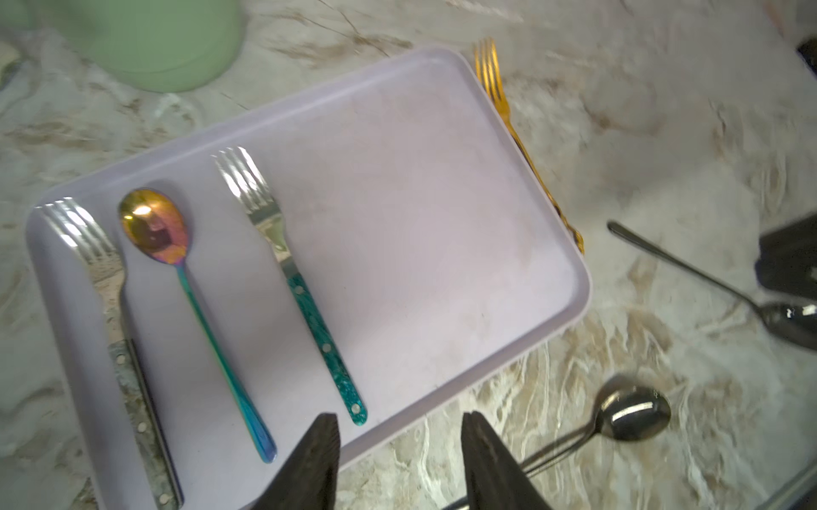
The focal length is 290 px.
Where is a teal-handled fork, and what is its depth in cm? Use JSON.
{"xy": [236, 167], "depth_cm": 23.9}
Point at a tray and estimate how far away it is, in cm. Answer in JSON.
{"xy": [441, 264], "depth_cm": 24.0}
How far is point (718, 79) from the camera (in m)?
0.31
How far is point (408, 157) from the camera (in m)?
0.26
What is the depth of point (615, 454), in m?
0.23
